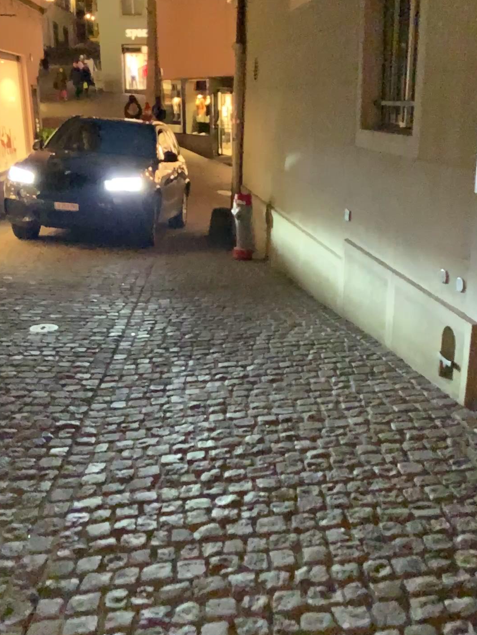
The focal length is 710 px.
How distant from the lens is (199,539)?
7.91 ft

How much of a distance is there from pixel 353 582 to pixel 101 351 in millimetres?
2873

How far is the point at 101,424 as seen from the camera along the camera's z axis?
3.47 m

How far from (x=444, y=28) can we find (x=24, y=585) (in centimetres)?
304

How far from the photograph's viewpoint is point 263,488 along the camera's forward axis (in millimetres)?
2720

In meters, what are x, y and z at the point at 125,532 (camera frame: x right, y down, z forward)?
(-0.40, 0.76, 2.49)

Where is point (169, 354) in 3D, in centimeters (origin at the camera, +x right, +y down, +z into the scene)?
(-44, 24, 452)

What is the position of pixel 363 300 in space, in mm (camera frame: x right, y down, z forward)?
(861, -115, 4842)

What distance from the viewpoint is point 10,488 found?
9.36ft

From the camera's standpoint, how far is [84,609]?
2.09 m

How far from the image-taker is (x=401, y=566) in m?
2.16

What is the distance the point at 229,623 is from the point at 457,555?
0.75 meters

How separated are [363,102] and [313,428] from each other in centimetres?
263

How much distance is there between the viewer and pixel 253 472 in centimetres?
287

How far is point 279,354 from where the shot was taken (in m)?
4.41

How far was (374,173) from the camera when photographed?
15.2 ft

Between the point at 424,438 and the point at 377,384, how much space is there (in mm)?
731

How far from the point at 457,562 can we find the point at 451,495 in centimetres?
43
